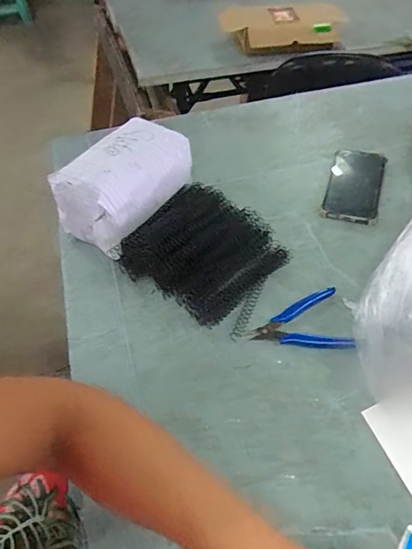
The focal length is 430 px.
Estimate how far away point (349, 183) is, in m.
0.65
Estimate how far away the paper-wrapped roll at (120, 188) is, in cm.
60.0
